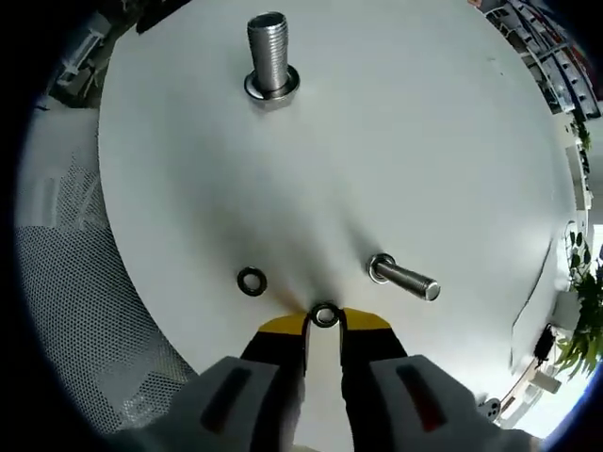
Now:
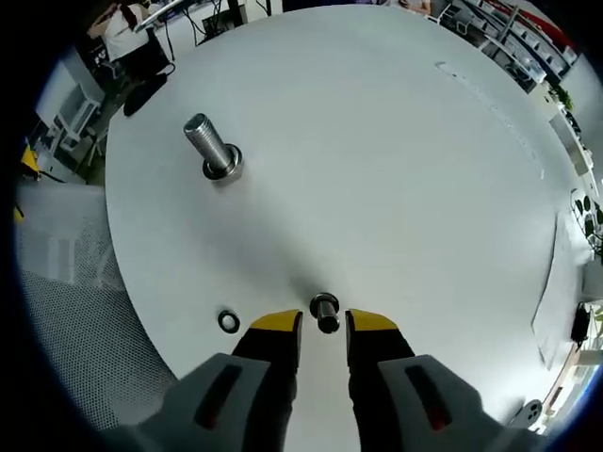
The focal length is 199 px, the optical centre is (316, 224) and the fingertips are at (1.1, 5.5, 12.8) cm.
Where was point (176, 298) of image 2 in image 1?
[181, 248]
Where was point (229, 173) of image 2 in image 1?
[277, 98]
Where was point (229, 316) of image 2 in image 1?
[253, 274]
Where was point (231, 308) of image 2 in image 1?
[255, 265]
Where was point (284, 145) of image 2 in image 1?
[341, 85]
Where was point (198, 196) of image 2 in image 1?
[229, 120]
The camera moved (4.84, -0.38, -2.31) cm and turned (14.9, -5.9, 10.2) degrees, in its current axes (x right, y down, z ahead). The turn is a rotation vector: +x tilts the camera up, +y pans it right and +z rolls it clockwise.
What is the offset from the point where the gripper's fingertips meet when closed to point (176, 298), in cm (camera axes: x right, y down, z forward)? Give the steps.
Same point in image 1: (181, 248)
Lens distortion: too large to triangulate
Depth by eye ≈ 13.4 cm
Right of the camera ≈ -12.3 cm
Down from the camera ≈ 6.5 cm
Offset = (right, down, depth) − fingertips = (-12.3, 6.5, 13.4) − (1.1, 5.5, 12.8) = (-13.4, 1.0, 0.6) cm
Between the fingers? no
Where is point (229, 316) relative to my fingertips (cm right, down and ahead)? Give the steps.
Same point in image 1: (253, 274)
Lens distortion: too large to triangulate
Depth by eye ≈ 13.2 cm
Right of the camera ≈ -6.7 cm
Down from the camera ≈ 7.1 cm
Offset = (right, down, depth) − fingertips = (-6.7, 7.1, 13.2) − (1.1, 5.5, 12.8) = (-7.8, 1.6, 0.4) cm
Between the fingers? no
